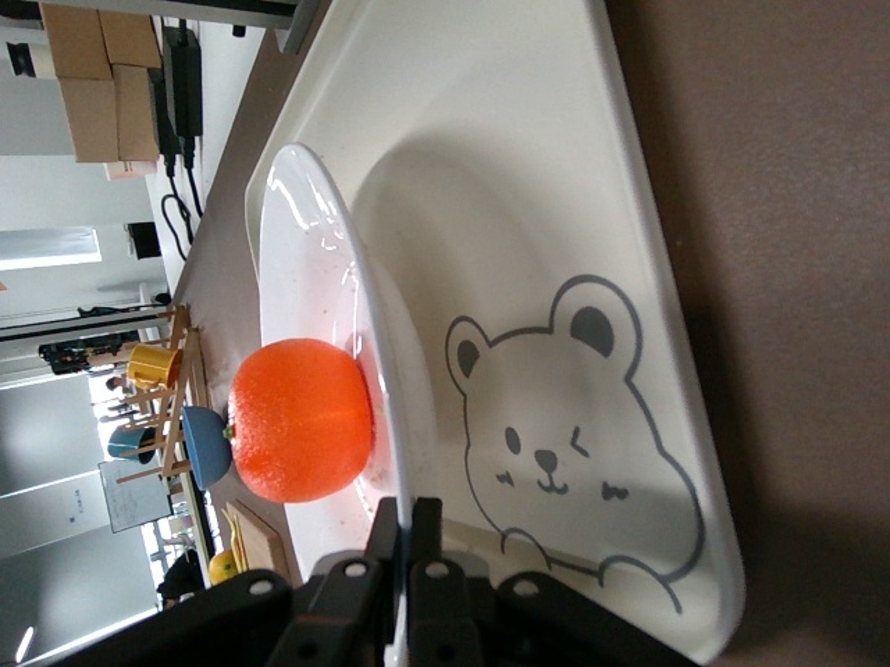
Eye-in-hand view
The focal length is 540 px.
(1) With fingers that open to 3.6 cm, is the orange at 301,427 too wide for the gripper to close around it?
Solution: Yes.
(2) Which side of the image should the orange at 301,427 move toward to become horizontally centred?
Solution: right
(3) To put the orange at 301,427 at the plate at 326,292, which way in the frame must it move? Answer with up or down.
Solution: up
